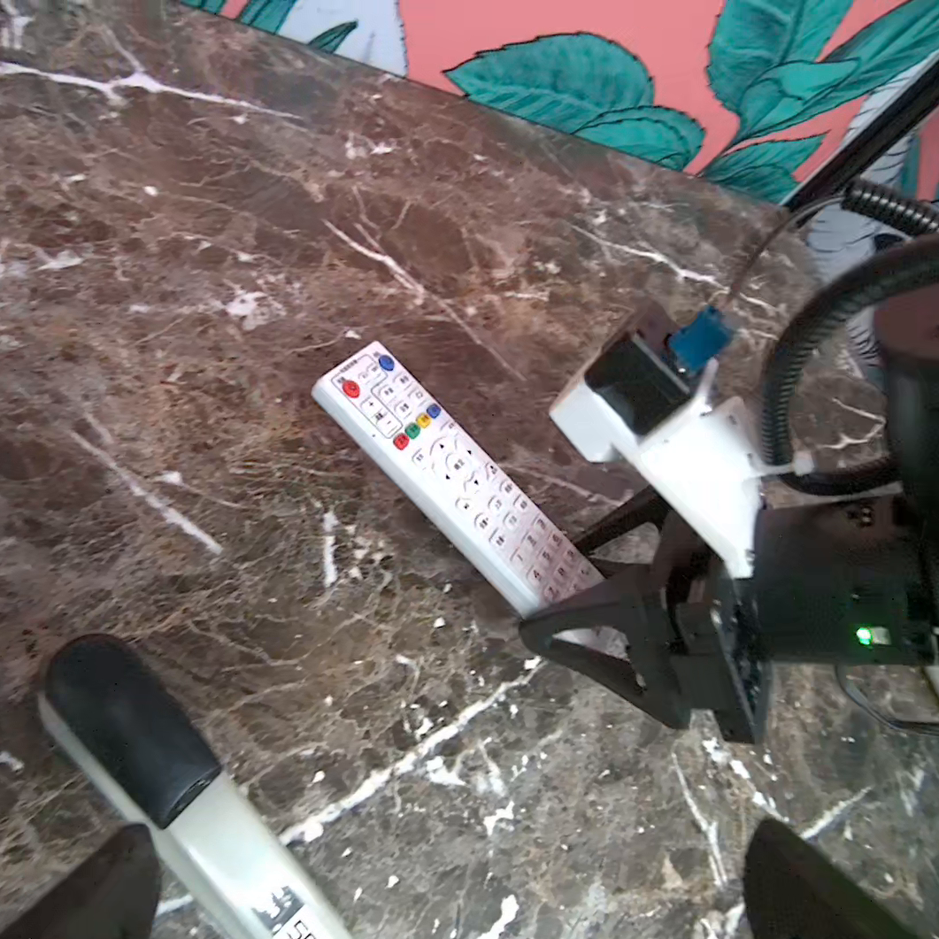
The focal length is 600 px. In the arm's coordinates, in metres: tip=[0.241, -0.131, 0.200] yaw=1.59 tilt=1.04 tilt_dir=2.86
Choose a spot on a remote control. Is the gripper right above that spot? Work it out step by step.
Remote control: at (372, 396)
Spot straight below the gripper: (249, 863)
Gap right in the picture ≈ 0.026 m
Gap up in the picture ≈ 0.183 m
Picture right, in the arm's axes = (cos(yaw), sin(yaw)) = (cos(1.59), sin(1.59)) = (-0.019, 1.000)
Picture up, in the arm's axes = (-sin(yaw), cos(yaw)) = (-1.000, -0.019)
Move = gap right × picture right + gap up × picture up = 0.026 × (-0.019, 1.000) + 0.183 × (-1.000, -0.019) = (-0.183, 0.023) m
Goal = tip + move = (0.241, -0.131) + (-0.183, 0.023) = (0.058, -0.108) m
Distance to move = √((-0.183)² + 0.023²) = 0.184 m
Lined up (within 0.02 m)? 0.184 ≥ 0.02, so no
